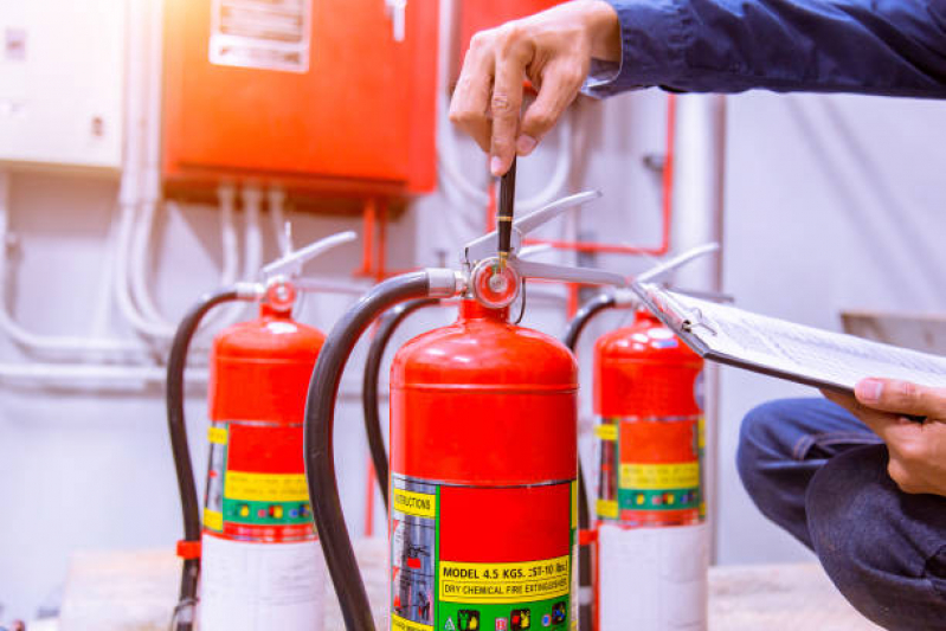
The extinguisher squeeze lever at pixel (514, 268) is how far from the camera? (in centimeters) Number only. 111
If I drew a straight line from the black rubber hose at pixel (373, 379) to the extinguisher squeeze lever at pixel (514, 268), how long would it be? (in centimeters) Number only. 30
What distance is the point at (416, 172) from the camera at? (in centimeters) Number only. 181
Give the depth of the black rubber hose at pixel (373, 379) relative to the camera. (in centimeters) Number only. 135
